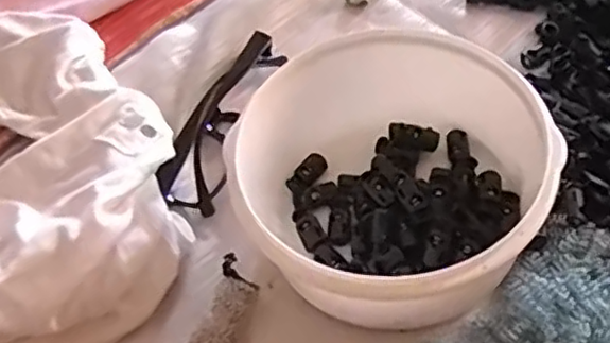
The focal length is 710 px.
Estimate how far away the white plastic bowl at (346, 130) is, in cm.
37.6
